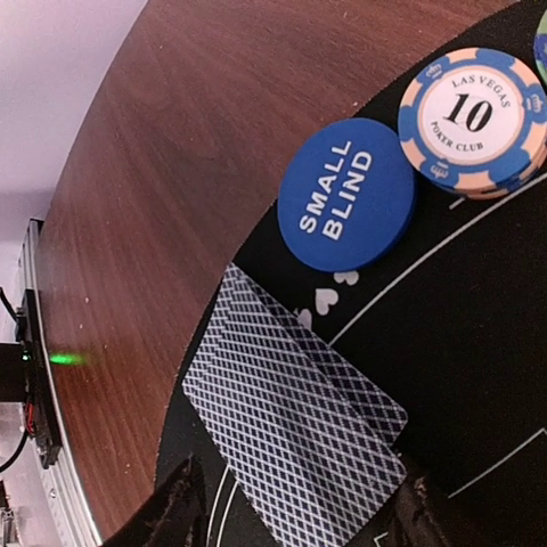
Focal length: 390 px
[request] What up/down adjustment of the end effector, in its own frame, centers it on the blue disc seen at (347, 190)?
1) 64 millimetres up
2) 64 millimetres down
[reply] 1)
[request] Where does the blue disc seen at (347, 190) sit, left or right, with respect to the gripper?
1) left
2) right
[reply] 2)
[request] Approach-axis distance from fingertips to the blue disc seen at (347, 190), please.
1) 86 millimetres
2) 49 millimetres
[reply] 2)
